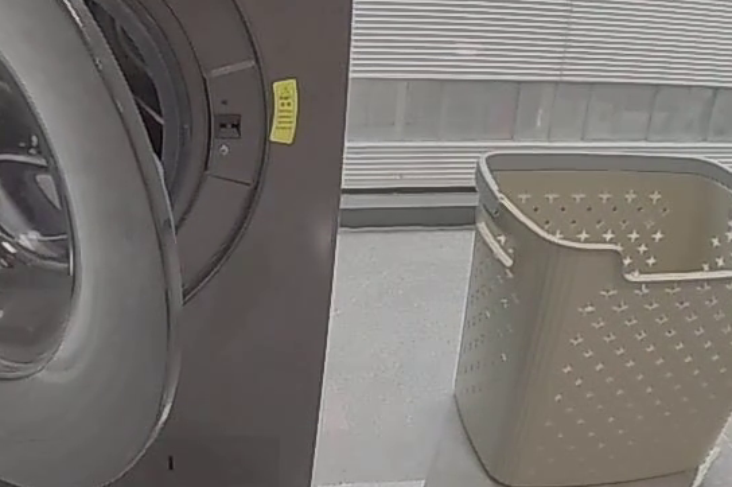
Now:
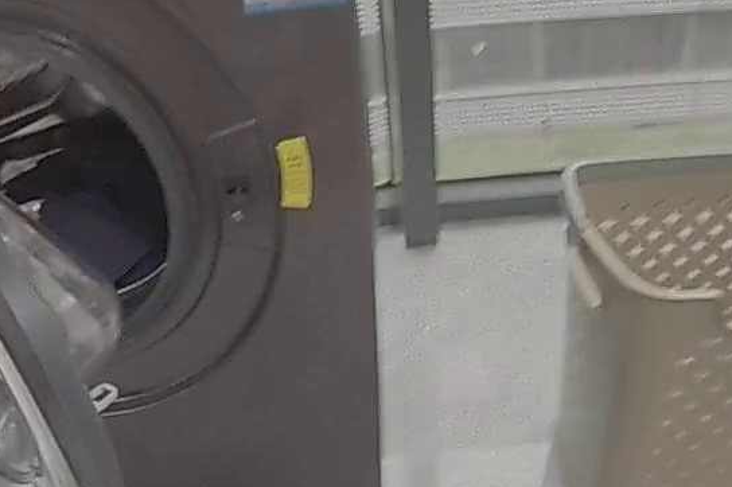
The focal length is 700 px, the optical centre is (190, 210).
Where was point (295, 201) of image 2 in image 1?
[280, 136]
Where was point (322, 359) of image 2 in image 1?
[280, 294]
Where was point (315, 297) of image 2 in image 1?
[283, 232]
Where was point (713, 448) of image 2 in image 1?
[605, 398]
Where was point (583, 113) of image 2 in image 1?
[467, 139]
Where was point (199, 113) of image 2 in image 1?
[205, 51]
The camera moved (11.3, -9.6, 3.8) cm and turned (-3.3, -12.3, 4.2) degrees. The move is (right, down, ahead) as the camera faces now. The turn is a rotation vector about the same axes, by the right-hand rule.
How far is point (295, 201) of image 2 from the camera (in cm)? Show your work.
Same point in image 1: (280, 136)
Lens distortion: small
Corrected for the turn = (280, 136) rotated by (3.3, 12.3, -4.2) degrees = (433, 77)
Disparity in x = 433 - 295 = 138 px
Pixels from centre = 433 - 190 = 243 px
Depth = (focal length · move right - pixels from centre · move ahead) / disparity = (700 · 11.3 - 243 · 3.8) / 138 = (7910 - 923.4) / 138 = 6986.6 / 138 = 50.6 cm
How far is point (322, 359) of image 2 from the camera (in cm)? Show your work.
Same point in image 1: (280, 294)
Lens distortion: small
Corrected for the turn = (280, 294) rotated by (3.3, 12.3, -4.2) degrees = (443, 244)
Disparity in x = 443 - 322 = 121 px
Pixels from centre = 443 - 190 = 253 px
Depth = (focal length · move right - pixels from centre · move ahead) / disparity = (700 · 11.3 - 253 · 3.8) / 121 = (7910 - 961.4) / 121 = 6948.6 / 121 = 57.4 cm
